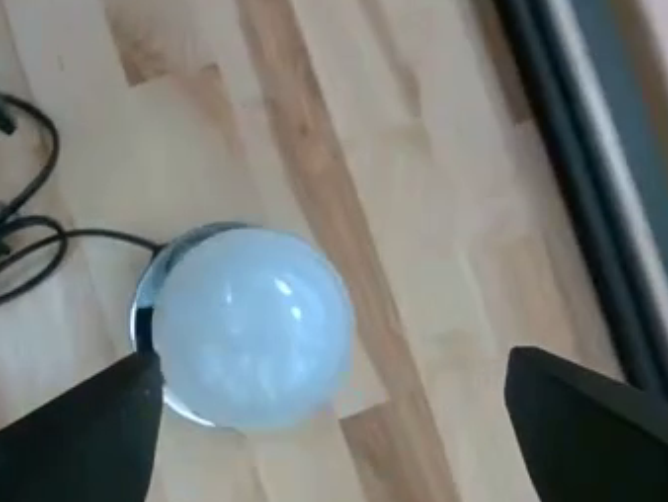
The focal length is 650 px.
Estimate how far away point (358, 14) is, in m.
0.334
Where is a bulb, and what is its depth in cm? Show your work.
Pixel: (251, 305)
Opposite edges: (239, 427), (264, 229)
Size in the image = √((264 - 239)² + (427 - 229)²) = 200 px
Actual size ≈ 5.6 cm
Distance = focal length × actual size / size in the image = 650 × 5.6 / 200 = 18.2 cm
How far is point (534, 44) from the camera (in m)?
0.328
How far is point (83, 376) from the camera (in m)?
0.310
